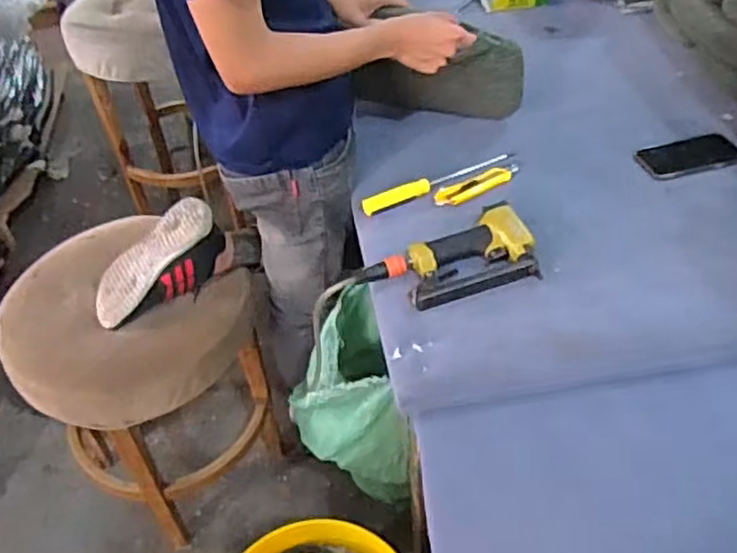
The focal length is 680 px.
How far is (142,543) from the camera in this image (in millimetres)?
1536

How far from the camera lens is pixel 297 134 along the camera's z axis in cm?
101.0

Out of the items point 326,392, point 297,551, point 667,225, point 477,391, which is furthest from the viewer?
point 297,551

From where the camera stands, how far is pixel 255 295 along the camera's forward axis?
4.276ft

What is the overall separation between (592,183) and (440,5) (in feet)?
2.42

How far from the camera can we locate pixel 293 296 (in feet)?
4.20

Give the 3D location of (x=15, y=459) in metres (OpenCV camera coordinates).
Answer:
(-0.914, 0.475, 1.768)

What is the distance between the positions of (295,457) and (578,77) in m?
1.07

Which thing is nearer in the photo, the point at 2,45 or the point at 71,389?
the point at 71,389

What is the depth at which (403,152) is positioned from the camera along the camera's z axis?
1.18 metres

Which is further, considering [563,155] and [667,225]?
[563,155]

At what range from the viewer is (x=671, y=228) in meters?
0.99

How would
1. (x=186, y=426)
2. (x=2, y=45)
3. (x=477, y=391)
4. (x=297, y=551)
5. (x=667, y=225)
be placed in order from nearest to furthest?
(x=477, y=391)
(x=667, y=225)
(x=297, y=551)
(x=186, y=426)
(x=2, y=45)

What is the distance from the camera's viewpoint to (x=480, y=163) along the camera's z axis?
1162 mm

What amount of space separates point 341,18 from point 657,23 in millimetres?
722

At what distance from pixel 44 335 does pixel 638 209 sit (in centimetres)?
100.5

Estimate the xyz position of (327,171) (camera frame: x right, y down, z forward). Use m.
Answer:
(-0.064, -0.163, 1.056)

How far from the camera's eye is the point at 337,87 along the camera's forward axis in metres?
1.00

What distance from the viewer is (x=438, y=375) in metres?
0.86

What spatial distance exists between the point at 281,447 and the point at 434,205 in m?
0.85

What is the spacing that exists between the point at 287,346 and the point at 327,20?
0.70 meters

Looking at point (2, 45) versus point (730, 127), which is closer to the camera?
point (730, 127)

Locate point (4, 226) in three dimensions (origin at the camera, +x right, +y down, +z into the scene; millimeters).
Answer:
(-1190, -165, 2228)
